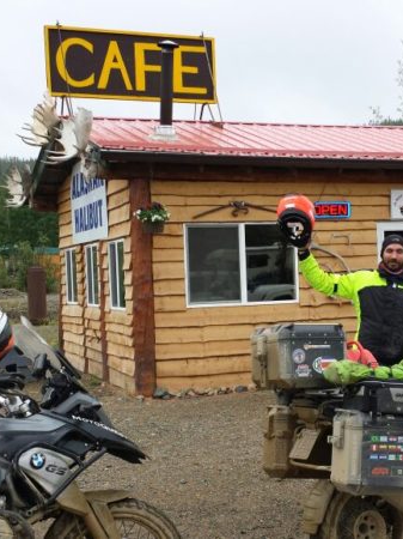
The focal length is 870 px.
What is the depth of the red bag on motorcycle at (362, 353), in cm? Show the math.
Endpoints: (345, 353), (378, 363)
Physical size ≈ 16.7 cm
Size in the image = √((378 - 345)² + (363 - 353)²) = 34 px
Depth = focal length × physical size / size in the image = 870 × 16.7 / 34 = 427.3 cm
